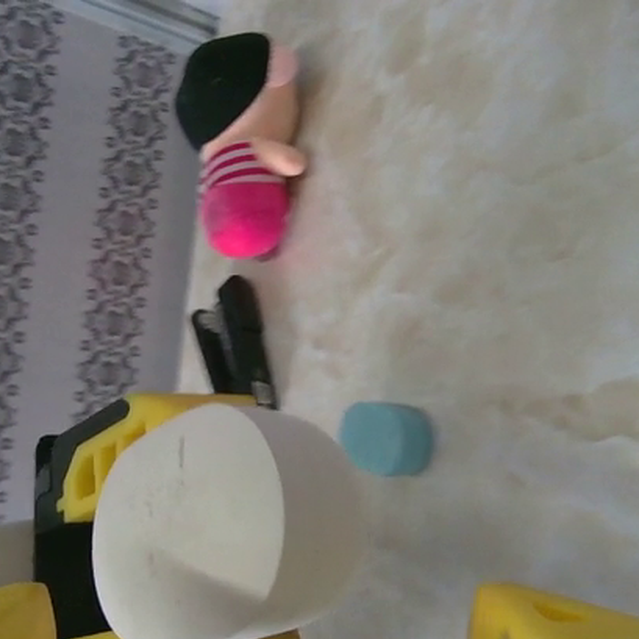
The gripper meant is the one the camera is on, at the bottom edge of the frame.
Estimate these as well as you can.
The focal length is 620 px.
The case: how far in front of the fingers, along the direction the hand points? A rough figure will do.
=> Approximately 1 cm
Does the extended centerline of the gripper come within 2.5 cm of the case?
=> Yes
